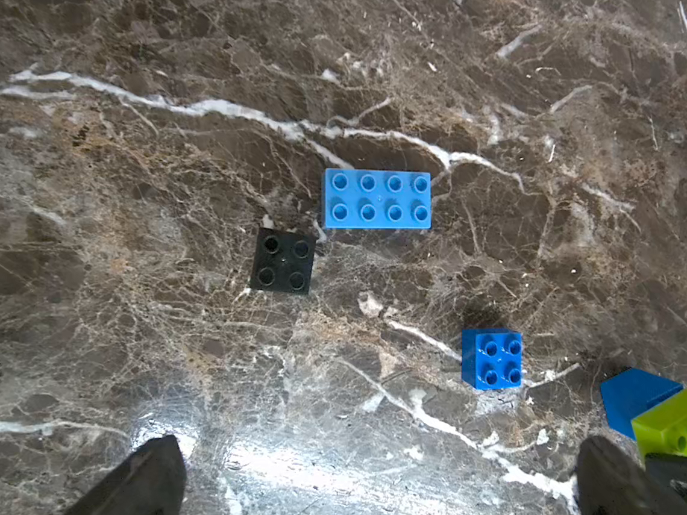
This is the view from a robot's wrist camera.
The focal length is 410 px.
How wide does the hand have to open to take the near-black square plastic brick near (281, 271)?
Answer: It measures about 3.1 cm.
